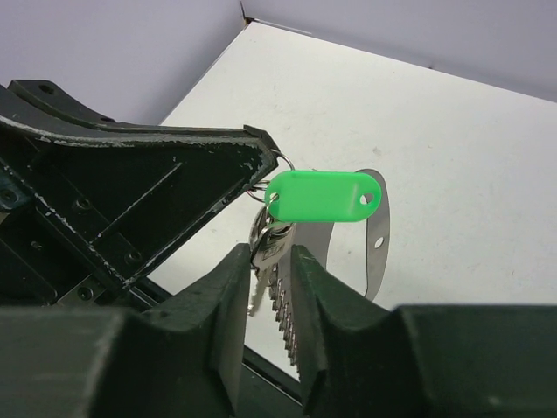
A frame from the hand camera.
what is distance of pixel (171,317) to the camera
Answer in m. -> 0.071 metres
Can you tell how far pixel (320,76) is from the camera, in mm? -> 815 millimetres
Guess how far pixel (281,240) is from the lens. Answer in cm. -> 15.3 centimetres
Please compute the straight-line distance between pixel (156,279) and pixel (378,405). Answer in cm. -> 64.7 centimetres
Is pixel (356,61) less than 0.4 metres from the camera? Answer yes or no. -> No
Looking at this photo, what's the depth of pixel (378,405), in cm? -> 4.5 centimetres
